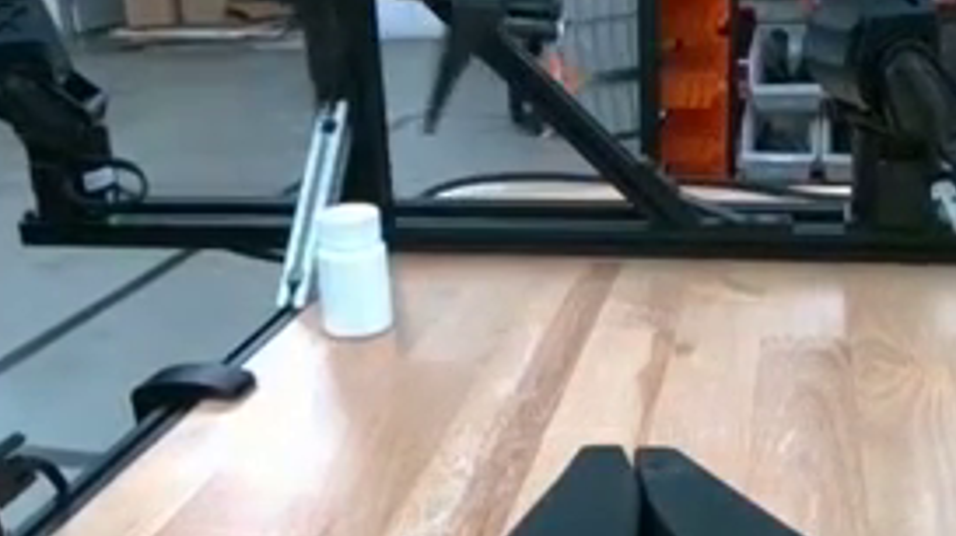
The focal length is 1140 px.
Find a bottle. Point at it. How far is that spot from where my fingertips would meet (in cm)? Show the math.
Where the fingertips would meet: at (622, 489), depth ≈ 10.9 cm
Bottle: at (348, 253), depth ≈ 62.7 cm
Ahead = object depth − fingertip depth = 62.7 − 10.9 = 51.8 cm
Right of the fingertips ≈ -10.0 cm
Down from the fingertips ≈ -4.1 cm
Distance = √(ahead² + right² + down²) = √(51.8² + (-10.0)² + (-4.1)²) = 52.9 cm
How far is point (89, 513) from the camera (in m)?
0.473
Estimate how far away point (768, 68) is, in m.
2.201
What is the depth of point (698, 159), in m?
2.373
